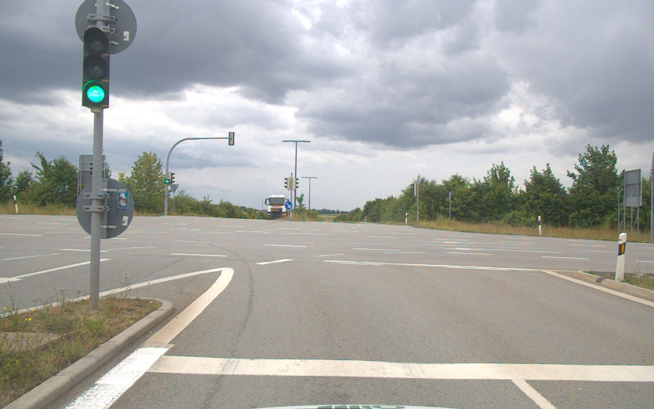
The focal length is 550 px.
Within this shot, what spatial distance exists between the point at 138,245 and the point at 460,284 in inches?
390

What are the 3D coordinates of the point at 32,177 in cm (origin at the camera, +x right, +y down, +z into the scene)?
(-2428, -182, 4457)

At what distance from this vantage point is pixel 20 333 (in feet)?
16.5

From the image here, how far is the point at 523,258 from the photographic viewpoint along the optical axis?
53.8 feet

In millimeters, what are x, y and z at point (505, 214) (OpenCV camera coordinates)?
(14209, 1075, 45099)

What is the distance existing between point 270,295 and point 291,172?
35058 mm

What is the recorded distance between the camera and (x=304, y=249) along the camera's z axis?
16822mm

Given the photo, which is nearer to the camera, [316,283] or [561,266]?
[316,283]

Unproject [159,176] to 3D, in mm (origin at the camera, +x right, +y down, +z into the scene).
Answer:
(-15615, -2166, 49672)

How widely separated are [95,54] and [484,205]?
42.5 meters

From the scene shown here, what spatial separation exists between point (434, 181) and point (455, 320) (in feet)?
145

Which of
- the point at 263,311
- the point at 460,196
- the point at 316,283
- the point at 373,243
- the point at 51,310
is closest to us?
the point at 51,310

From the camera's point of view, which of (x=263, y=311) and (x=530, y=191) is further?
(x=530, y=191)

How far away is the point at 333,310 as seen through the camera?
784 cm

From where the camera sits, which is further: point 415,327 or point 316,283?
point 316,283

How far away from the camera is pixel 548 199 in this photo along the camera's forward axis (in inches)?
1717

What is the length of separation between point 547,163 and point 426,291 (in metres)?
38.4

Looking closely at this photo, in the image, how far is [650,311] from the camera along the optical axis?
834 cm

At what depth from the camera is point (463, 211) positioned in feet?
155

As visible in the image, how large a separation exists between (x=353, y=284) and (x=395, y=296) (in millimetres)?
1242

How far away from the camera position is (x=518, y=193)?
46057 mm

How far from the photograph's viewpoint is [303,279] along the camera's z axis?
35.0 feet

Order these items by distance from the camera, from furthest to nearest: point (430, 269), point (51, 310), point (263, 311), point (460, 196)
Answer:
point (460, 196)
point (430, 269)
point (263, 311)
point (51, 310)
